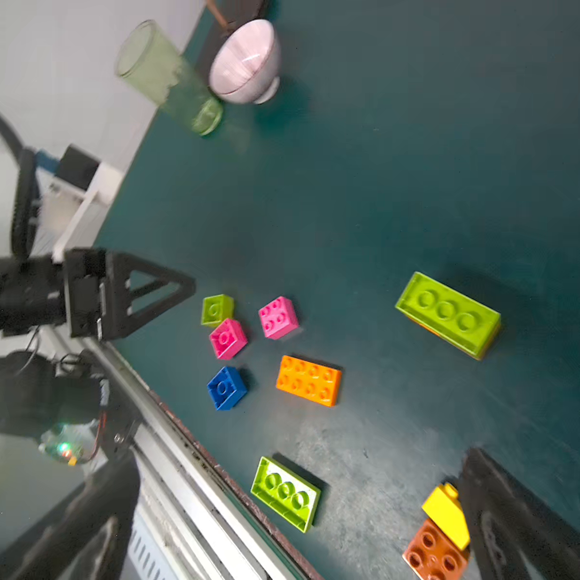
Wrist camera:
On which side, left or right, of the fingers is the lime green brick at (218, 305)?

left

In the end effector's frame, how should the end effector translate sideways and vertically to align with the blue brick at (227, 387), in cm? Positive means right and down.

-7.3, 16.5

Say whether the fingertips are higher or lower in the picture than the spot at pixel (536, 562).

higher

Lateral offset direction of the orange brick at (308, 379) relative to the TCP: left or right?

right

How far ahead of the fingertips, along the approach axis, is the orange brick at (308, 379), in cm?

18.3

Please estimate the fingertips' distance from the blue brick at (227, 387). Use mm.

274

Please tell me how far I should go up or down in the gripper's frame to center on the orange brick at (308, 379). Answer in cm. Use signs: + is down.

13.3

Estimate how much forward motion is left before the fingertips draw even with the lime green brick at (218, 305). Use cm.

28.4

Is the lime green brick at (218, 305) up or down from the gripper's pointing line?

down

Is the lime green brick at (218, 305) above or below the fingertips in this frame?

above

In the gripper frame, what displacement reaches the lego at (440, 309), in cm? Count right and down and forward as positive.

11.1, 4.1, 15.5

